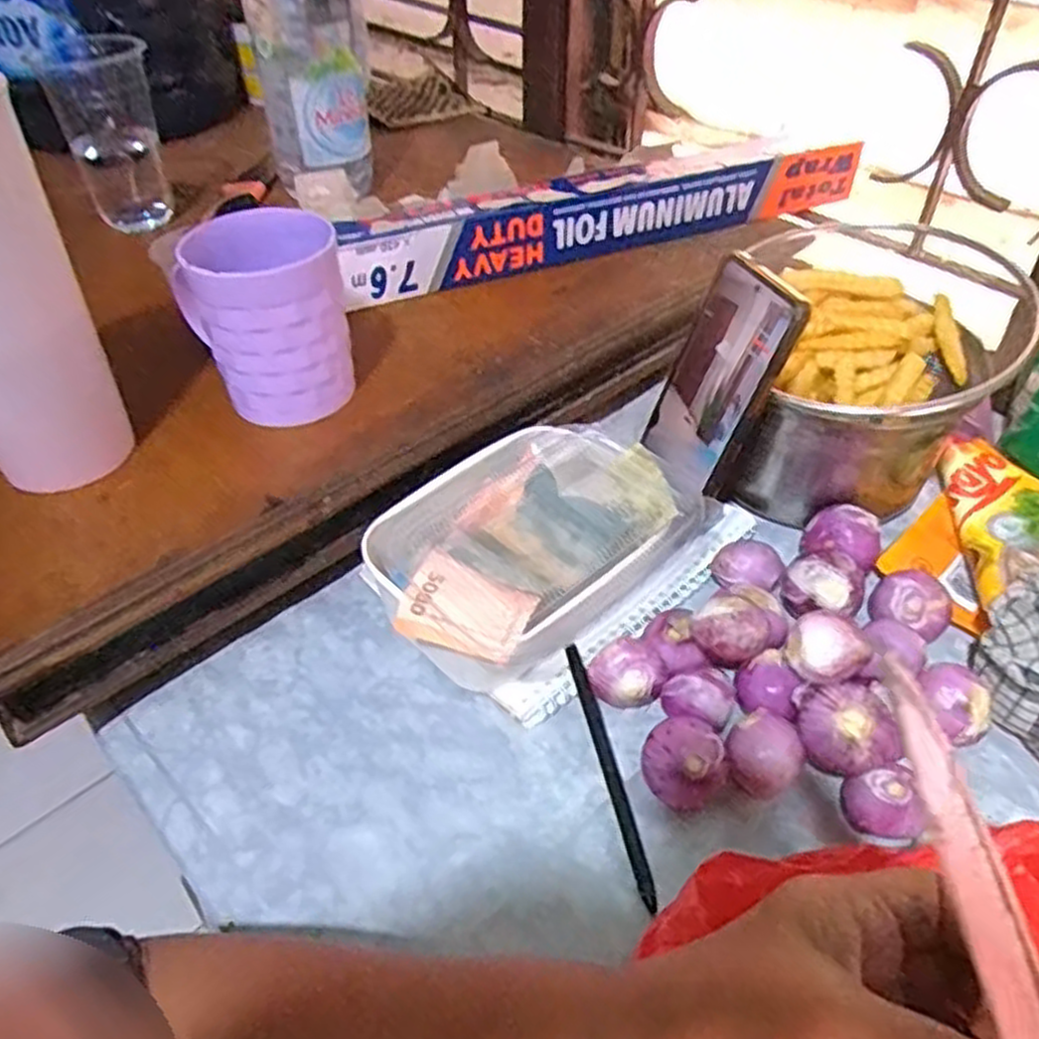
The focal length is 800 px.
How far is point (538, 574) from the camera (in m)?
0.430
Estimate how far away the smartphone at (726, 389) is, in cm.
47.3
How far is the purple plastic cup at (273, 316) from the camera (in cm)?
46.7
